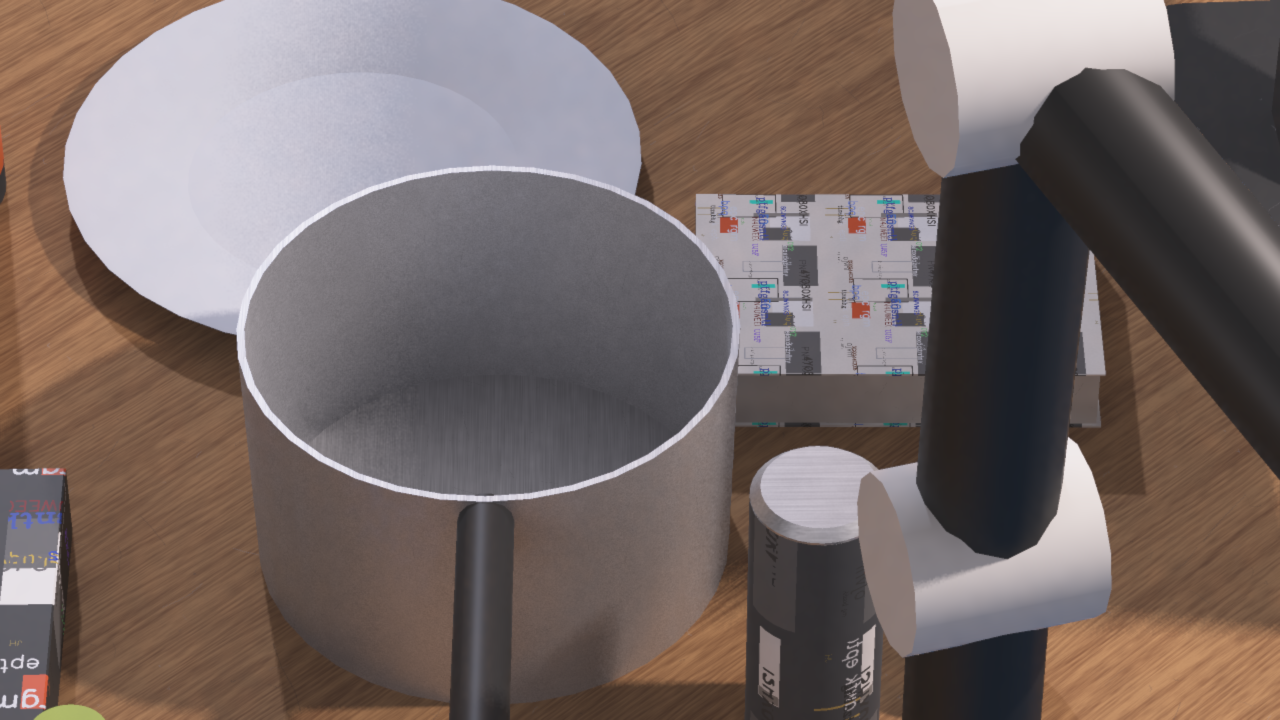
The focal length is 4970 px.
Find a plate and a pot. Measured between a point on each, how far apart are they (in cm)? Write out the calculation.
Plate: at (318, 128), depth ≈ 223.7 cm
Pot: at (495, 395), depth ≈ 210.6 cm
Difference in the image plane ≈ 14.6 cm
Depth difference = 223.7 − 210.6 = 13.1 cm
Total distance = √(difference in the image plane² + depth difference²) = √(14.6² + 13.1²) = 19.6 cm
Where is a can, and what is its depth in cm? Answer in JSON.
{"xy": [810, 592], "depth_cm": 187.6}
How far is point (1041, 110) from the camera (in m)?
1.56
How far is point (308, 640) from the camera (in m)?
2.00
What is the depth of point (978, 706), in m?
1.78
